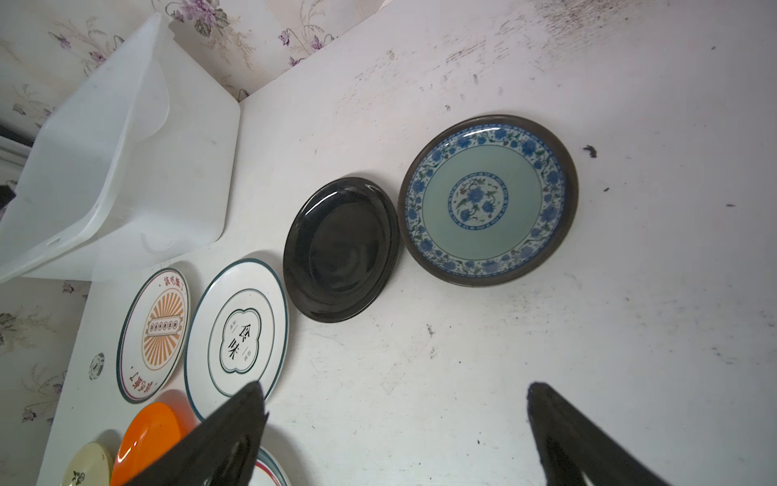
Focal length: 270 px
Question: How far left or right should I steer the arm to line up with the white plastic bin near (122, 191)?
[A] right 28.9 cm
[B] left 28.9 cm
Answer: B

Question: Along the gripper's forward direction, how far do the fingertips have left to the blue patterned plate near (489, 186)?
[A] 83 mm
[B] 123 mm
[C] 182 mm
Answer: C

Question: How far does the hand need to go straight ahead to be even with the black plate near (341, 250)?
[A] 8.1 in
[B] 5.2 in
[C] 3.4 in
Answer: A

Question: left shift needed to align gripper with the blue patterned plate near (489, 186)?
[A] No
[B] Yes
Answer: A

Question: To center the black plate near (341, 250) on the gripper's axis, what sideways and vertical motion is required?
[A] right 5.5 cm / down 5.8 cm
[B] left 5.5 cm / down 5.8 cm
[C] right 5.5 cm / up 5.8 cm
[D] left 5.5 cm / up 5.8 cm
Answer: B

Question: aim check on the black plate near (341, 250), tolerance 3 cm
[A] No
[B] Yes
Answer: A

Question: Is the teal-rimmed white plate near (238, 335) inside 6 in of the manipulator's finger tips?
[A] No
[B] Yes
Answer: A

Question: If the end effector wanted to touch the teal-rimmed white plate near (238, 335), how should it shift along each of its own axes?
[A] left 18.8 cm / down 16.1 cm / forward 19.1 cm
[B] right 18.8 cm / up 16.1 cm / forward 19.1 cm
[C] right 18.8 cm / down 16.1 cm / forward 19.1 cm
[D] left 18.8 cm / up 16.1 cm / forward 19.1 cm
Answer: A

